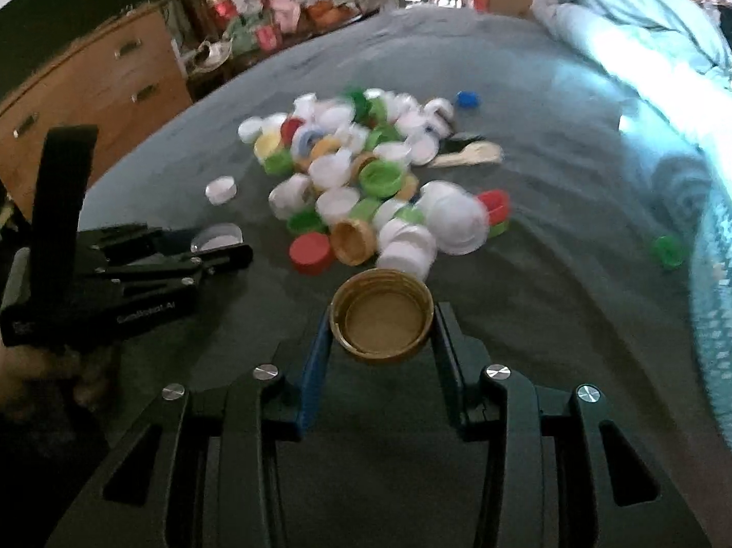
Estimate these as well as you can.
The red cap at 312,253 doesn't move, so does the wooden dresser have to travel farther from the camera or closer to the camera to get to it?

Closer

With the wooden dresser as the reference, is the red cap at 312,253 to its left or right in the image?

Right

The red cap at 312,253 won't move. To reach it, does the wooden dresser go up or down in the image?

Down

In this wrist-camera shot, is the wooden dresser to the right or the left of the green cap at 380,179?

Left

